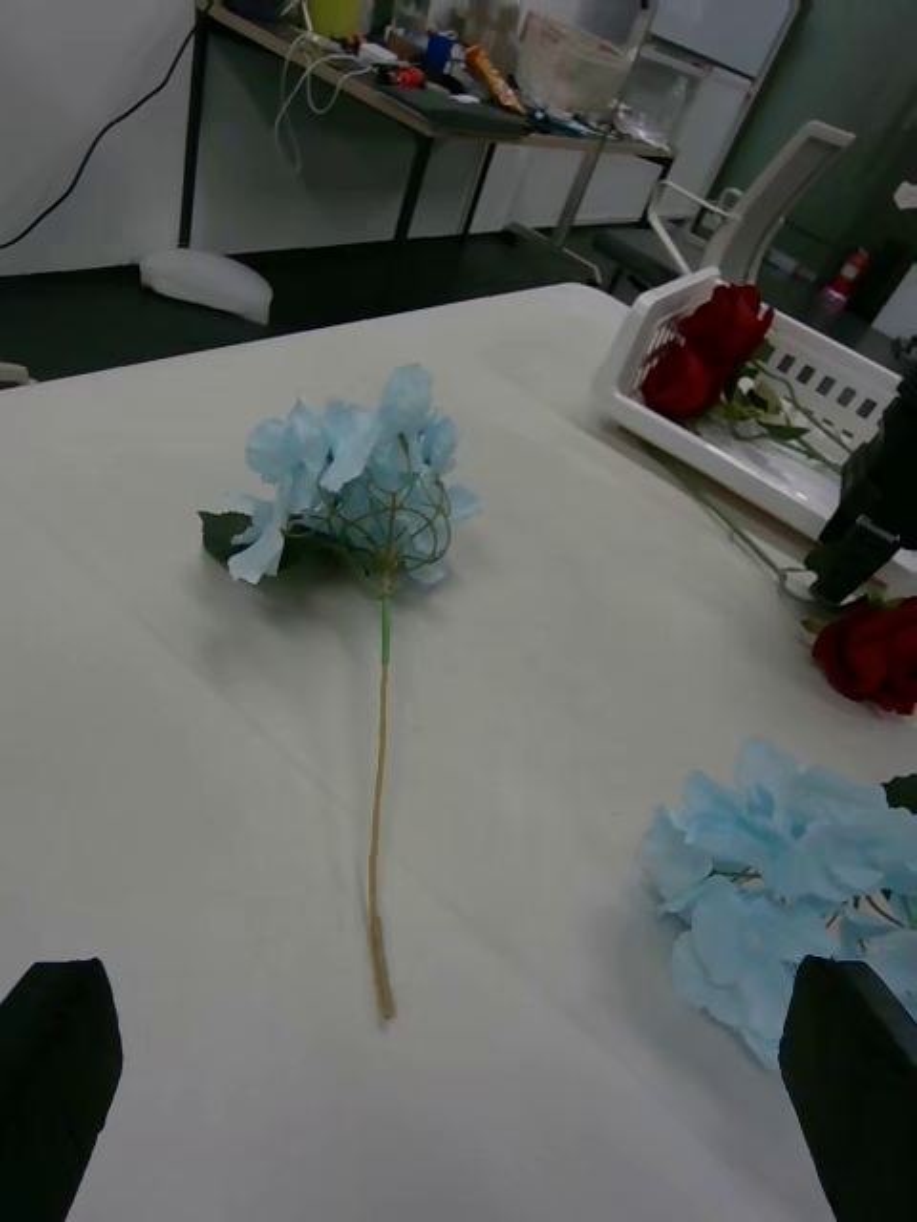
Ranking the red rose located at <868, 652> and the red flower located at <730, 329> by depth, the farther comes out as the red flower.
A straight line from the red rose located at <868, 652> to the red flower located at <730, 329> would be 37.7 centimeters long.
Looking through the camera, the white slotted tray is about 81.7 centimeters away.
